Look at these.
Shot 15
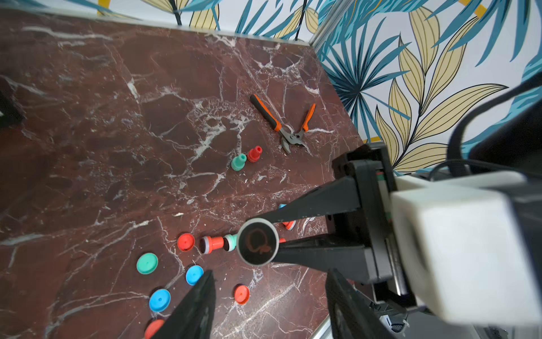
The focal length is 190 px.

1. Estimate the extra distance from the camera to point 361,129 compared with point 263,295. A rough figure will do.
41 cm.
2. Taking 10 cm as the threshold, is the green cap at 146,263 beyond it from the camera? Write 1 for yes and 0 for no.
1
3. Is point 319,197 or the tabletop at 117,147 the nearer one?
Point 319,197.
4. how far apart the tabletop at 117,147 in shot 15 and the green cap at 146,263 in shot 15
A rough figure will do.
19 cm.
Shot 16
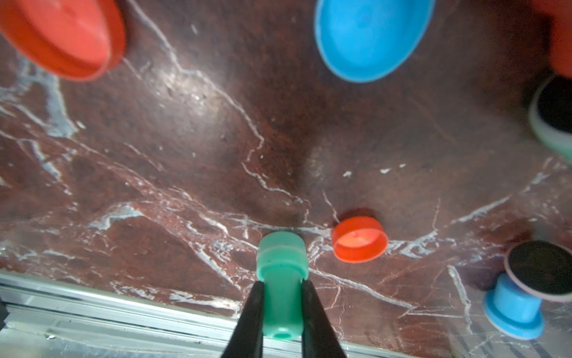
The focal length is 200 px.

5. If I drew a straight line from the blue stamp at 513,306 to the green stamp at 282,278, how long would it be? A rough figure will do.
15 cm.
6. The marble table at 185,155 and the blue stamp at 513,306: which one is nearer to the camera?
The marble table.
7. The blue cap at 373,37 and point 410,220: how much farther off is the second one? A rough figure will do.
5 cm.
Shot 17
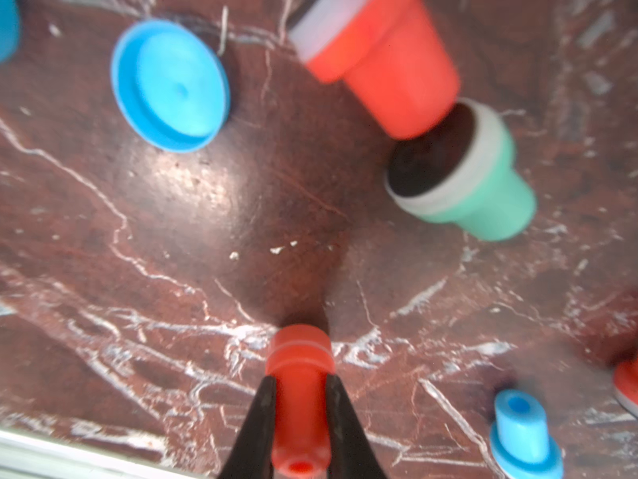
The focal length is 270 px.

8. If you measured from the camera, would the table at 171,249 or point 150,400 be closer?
The table at 171,249.
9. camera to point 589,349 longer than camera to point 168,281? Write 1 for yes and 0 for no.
1
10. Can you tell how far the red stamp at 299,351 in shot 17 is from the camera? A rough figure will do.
9 cm.
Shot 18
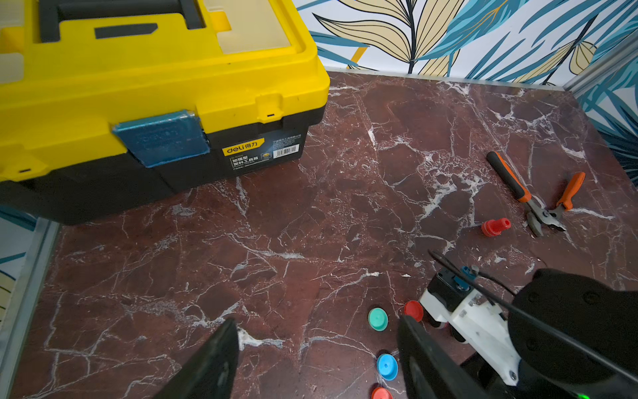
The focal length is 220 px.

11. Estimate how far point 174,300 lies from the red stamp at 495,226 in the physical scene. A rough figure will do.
50 cm.
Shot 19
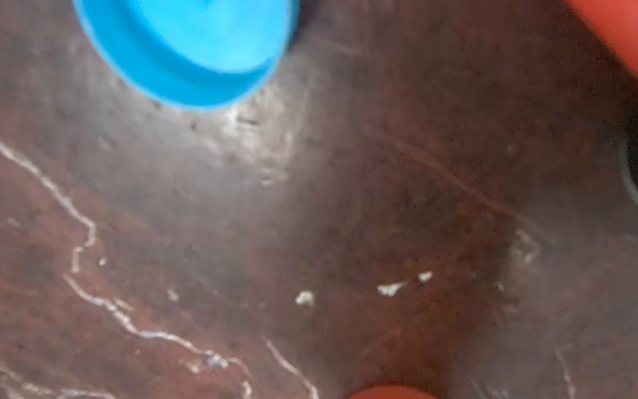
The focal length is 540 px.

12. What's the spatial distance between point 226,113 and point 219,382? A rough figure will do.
5 cm.
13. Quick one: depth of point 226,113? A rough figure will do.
8 cm.
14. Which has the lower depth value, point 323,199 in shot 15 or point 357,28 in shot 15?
Point 323,199 in shot 15.
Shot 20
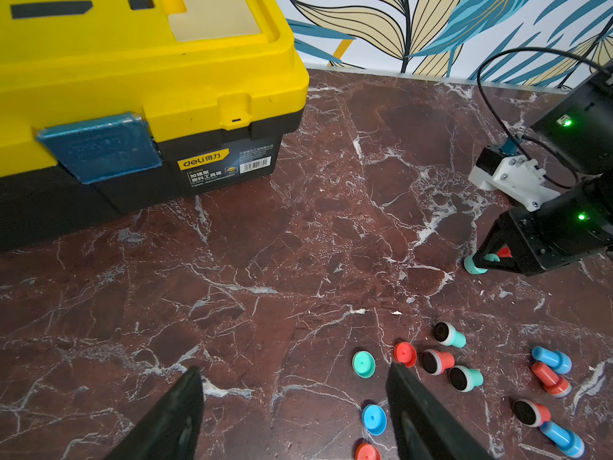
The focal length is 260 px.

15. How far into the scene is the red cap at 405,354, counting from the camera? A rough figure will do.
33 cm.
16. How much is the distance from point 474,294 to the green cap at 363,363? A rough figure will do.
20 cm.
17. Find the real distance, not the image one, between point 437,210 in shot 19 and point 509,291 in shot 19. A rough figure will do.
2 cm.
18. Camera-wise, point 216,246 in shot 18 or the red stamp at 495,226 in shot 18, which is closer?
Point 216,246 in shot 18.
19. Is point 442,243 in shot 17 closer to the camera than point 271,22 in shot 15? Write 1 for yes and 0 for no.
1
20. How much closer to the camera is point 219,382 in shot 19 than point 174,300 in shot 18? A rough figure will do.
17 cm.
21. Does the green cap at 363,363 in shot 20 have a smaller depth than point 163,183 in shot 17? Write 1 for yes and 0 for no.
0
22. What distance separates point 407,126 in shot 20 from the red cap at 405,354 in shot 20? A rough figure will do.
36 cm.
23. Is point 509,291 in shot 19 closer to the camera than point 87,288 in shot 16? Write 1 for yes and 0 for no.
1
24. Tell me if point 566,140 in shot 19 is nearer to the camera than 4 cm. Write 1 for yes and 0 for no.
0
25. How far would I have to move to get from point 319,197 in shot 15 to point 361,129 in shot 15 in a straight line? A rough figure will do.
73 cm.
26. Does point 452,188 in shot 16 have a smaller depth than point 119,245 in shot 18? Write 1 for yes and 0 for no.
1
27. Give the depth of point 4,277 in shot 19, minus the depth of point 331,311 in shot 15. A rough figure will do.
2 cm.
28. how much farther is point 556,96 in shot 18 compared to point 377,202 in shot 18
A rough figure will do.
23 cm.
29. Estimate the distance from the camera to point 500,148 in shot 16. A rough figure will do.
8 cm.
